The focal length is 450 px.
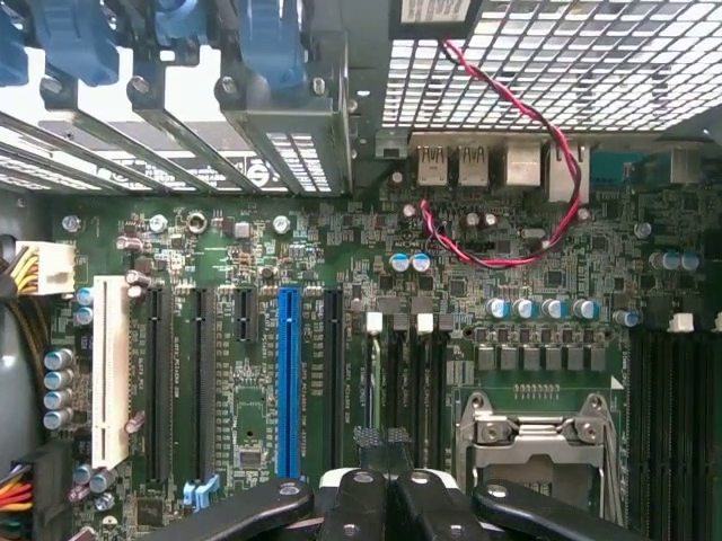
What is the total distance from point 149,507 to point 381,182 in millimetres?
191

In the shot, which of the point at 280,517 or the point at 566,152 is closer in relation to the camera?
the point at 280,517

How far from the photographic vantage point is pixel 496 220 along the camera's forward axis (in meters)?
0.200

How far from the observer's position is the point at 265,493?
88 millimetres

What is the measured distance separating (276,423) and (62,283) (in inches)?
4.65

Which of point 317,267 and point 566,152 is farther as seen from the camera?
point 317,267

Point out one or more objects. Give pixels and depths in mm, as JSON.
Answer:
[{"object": "motherboard", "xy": [339, 372], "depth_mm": 206}]

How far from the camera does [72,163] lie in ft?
0.514

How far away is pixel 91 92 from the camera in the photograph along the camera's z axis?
10.3 cm

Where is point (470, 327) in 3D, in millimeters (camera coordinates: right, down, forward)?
(52, 24, 210)

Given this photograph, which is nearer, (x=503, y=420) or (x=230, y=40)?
(x=230, y=40)

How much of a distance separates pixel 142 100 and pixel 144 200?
0.398 ft

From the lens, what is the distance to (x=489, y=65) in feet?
0.394

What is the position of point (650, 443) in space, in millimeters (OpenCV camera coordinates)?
(139, 80, 210)

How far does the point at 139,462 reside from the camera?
211 millimetres

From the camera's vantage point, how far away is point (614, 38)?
0.106 metres

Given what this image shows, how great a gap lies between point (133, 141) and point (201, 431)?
0.133 metres

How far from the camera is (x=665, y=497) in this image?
207mm
